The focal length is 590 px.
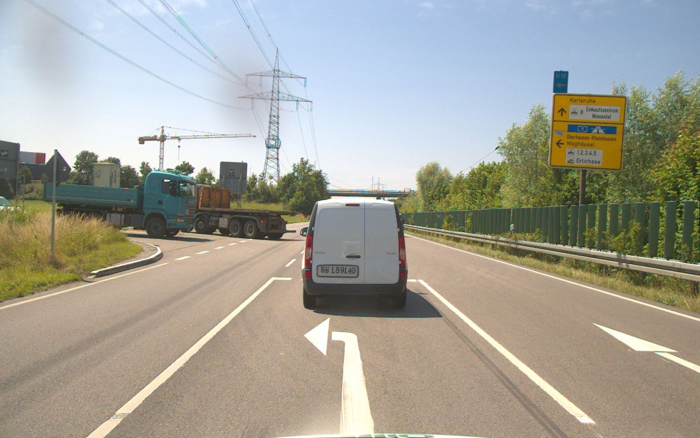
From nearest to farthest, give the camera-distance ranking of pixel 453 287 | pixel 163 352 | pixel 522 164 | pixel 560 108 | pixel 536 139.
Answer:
1. pixel 163 352
2. pixel 453 287
3. pixel 560 108
4. pixel 536 139
5. pixel 522 164

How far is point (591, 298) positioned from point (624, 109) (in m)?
11.5

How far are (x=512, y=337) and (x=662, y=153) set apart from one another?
1516cm

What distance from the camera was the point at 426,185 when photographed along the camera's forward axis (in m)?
64.8

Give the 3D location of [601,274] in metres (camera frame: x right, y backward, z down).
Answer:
(6.29, -15.09, 1.45)

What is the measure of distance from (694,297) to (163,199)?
25.9 metres

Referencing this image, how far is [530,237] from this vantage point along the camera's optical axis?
2164cm

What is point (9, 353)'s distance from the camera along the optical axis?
633cm

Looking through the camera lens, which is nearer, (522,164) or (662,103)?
(662,103)

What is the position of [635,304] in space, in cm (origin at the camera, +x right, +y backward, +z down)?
(509, -1073, 155)

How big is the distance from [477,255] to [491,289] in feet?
37.1

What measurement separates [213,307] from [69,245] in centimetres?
1023

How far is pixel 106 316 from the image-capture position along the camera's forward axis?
8.69 m

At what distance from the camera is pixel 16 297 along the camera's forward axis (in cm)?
1038

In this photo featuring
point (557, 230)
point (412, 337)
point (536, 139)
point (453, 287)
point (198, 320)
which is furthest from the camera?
point (536, 139)

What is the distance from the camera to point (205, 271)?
51.7 feet

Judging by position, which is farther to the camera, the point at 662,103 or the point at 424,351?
the point at 662,103

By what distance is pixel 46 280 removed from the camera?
39.7 feet

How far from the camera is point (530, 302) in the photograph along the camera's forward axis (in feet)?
36.0

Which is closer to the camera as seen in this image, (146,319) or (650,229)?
(146,319)

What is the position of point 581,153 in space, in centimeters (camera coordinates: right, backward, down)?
(797, -2080, -207)

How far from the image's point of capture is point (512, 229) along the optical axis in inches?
920

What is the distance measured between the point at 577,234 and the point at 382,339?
1261 centimetres
